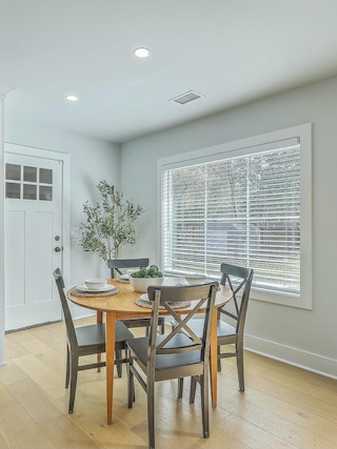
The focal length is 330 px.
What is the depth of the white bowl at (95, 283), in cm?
237.3
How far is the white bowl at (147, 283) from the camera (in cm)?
231.4
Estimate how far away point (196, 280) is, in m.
2.43
